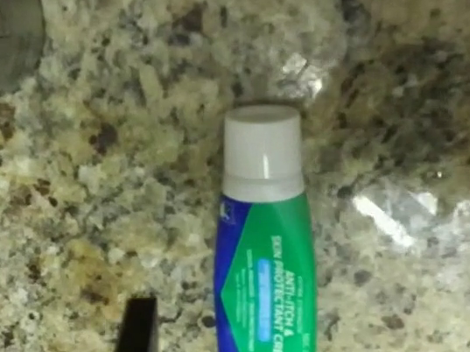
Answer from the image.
**Which object is physically narrower, the tube at (265, 288) or the cap at (262, 126)?**
The cap

**To get the tube at (265, 288) to the cap at (262, 126), which way does it have to go in the frame: down or up?**
Up

